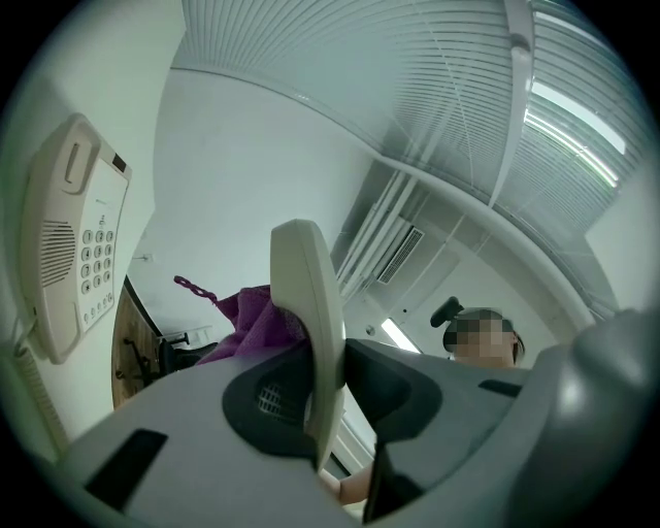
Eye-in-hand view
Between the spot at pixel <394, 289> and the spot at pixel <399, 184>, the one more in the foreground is the spot at pixel <399, 184>.
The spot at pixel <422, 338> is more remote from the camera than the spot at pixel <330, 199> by 0.39 metres.
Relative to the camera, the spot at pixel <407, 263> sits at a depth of 2.18 metres.
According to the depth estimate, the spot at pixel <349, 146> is 1.31 metres from the camera.
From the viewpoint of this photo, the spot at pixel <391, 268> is 1.94 metres away.
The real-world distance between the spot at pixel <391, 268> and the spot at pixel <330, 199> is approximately 1.15 metres.
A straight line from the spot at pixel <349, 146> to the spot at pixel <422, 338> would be 2.73 metres long.
